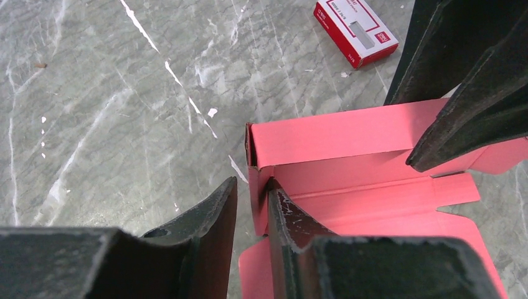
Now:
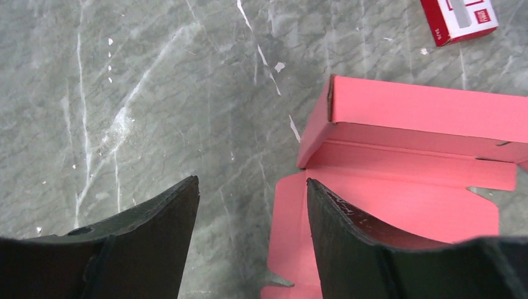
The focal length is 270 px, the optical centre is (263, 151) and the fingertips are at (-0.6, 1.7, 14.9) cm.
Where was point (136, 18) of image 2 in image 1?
[69, 95]
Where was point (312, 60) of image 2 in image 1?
[243, 101]
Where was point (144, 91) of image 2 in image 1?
[80, 159]
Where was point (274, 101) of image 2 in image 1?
[211, 144]
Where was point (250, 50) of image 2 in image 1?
[182, 103]
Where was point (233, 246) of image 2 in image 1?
out of view
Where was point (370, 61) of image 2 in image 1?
[297, 91]
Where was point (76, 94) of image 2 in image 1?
[6, 176]
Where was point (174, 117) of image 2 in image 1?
[111, 179]
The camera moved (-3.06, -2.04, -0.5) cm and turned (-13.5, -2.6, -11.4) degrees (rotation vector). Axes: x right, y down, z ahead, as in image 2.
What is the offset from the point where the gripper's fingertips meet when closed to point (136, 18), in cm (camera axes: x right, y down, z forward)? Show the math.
Same point in image 1: (69, 95)
Lens distortion: small
Corrected for the turn = (69, 95) rotated by (13.5, 2.6, 11.4) degrees = (91, -13)
Disparity in x = 91 − 136 = -45 px
Pixels from centre = 91 − 263 = -172 px
Depth = (focal length × move right − pixels from centre × move ahead) ÷ disparity = (270 × (-3.06) − (-172) × (-0.5)) ÷ (-45) = (-826.2 − 86) ÷ (-45) = -912.2 ÷ (-45) = 20.3 cm
Right of the camera ≈ -9.7 cm
Down from the camera ≈ -10.1 cm
Offset = (right, down, depth) − fingertips = (-9.7, -10.1, 20.3) − (-0.6, 1.7, 14.9) = (-9.1, -11.8, 5.4) cm
Is that point where the fingertips would close? no
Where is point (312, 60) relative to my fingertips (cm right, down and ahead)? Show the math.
Same point in image 1: (243, 101)
Lens distortion: small
Corrected for the turn = (243, 101) rotated by (13.5, 2.6, 11.4) degrees = (272, 29)
Disparity in x = 272 − 312 = -40 px
Pixels from centre = 272 − 263 = 9 px
Depth = (focal length × move right − pixels from centre × move ahead) ÷ disparity = (270 × (-3.06) − 9 × (-0.5)) ÷ (-40) = (-826.2 − (-4.5)) ÷ (-40) = -821.7 ÷ (-40) = 20.5 cm
Right of the camera = (x − centre x) × depth ÷ focal length = (312 − 263) × 20.5 ÷ 270 = 3.7 cm
Down from the camera = (y − centre y) × depth ÷ focal length = (60 − 151) × 20.5 ÷ 270 = -6.9 cm
Offset = (right, down, depth) − fingertips = (3.7, -6.9, 20.5) − (-0.6, 1.7, 14.9) = (4.3, -8.6, 5.6) cm
Is that point where the fingertips would close? no
